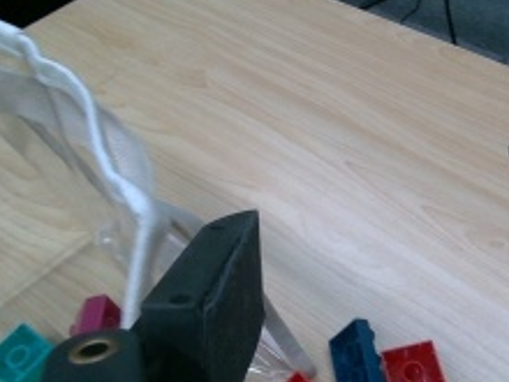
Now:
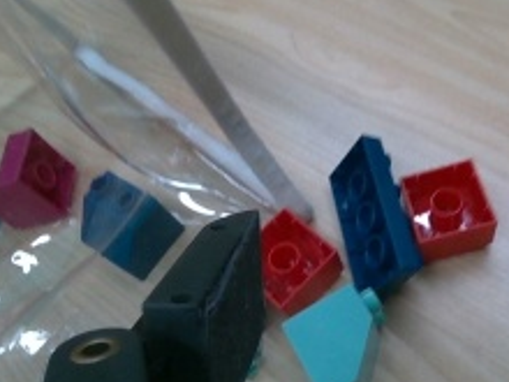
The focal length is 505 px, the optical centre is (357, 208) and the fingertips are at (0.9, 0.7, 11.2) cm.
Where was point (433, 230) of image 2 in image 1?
out of view
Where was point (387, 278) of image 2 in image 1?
out of view
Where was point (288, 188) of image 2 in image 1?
[299, 354]
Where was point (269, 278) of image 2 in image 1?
out of view
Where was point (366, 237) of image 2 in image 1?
out of view
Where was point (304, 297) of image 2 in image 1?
out of view
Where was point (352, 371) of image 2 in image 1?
out of view
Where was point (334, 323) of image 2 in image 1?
out of view
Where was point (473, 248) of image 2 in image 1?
out of view
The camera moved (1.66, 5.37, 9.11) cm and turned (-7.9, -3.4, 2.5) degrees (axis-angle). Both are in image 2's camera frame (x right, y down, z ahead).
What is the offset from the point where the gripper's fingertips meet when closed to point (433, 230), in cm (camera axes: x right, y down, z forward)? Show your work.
Same point in image 1: out of view, so can't triangulate
Depth by eye: about 20.3 cm
Right of the camera = (x - centre x) * depth / focal length = (433 - 357) * 20.3 / 505 = 3.1 cm
Down from the camera = (y - centre y) * depth / focal length = (230 - 208) * 20.3 / 505 = 0.9 cm
Offset = (right, down, depth) - fingertips = (3.1, 0.9, 20.3) - (0.9, 0.7, 11.2) = (2.2, 0.2, 9.1) cm
If I closed now, would that point be between the fingertips? no
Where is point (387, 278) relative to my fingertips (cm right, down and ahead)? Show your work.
Same point in image 1: out of view, so can't triangulate
Depth by eye: about 19.5 cm
Right of the camera = (x - centre x) * depth / focal length = (387 - 357) * 19.5 / 505 = 1.2 cm
Down from the camera = (y - centre y) * depth / focal length = (278 - 208) * 19.5 / 505 = 2.7 cm
Offset = (right, down, depth) - fingertips = (1.2, 2.7, 19.5) - (0.9, 0.7, 11.2) = (0.3, 2.0, 8.3) cm
If I closed now, would that point be between the fingertips? no
